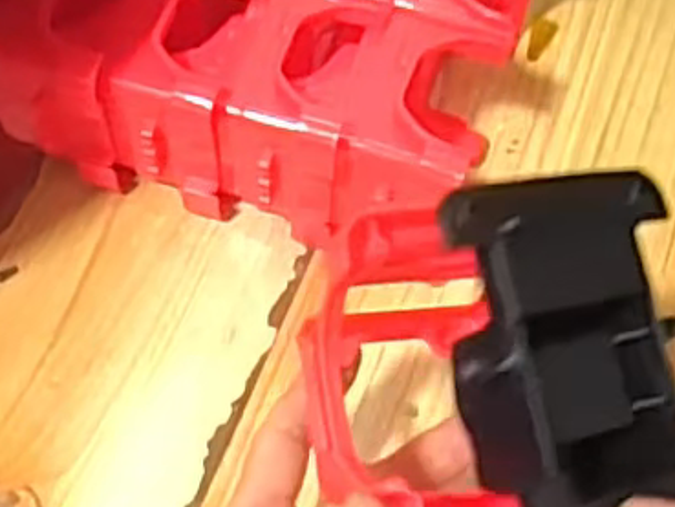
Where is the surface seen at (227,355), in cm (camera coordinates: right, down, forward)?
(-4.4, 4.1, 43.5)

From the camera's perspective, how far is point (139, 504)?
15.82 inches

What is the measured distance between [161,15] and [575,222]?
0.730 feet

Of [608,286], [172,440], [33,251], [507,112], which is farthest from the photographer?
[507,112]

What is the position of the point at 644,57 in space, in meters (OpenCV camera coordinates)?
(0.145, -0.093, 0.529)

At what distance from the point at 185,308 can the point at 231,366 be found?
0.033 metres

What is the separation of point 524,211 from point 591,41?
0.988 feet

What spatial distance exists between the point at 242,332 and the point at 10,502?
0.112 meters

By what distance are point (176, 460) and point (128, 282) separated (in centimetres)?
8.3

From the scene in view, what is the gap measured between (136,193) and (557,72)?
20.5cm

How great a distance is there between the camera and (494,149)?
496mm

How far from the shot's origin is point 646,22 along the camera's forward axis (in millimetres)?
539

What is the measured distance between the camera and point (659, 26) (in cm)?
53.9

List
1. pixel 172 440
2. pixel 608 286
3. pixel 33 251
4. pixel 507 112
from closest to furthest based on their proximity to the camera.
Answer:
pixel 608 286 → pixel 172 440 → pixel 33 251 → pixel 507 112

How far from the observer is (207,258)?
0.462m

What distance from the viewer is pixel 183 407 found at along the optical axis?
422mm

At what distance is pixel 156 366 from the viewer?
432mm

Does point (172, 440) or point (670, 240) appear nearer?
point (172, 440)

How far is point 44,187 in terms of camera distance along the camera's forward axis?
475 mm

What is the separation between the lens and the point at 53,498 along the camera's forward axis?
40.3 cm

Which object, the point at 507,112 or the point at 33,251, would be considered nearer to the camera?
the point at 33,251

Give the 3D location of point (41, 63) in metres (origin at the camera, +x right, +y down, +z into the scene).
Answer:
(-0.115, -0.074, 0.420)

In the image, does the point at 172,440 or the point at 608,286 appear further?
the point at 172,440
